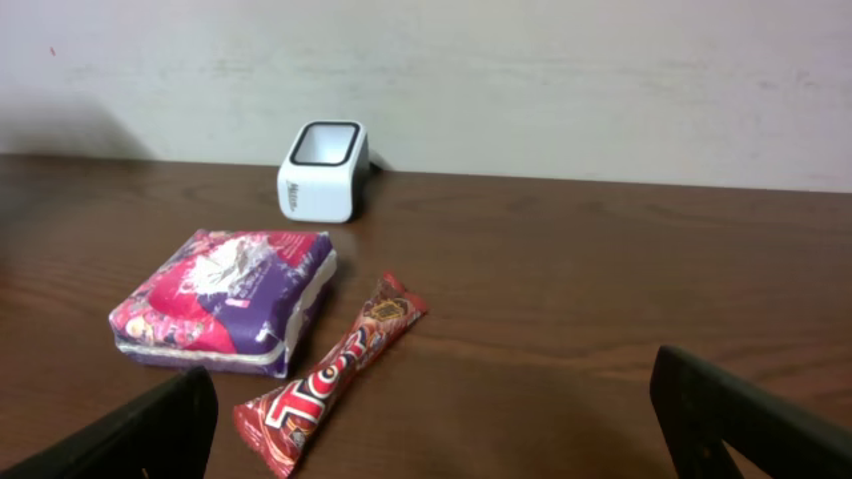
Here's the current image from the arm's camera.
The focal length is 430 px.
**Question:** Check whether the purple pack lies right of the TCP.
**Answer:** No

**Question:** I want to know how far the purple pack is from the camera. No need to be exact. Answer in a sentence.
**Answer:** The purple pack lies at roughly 29 cm from the camera.

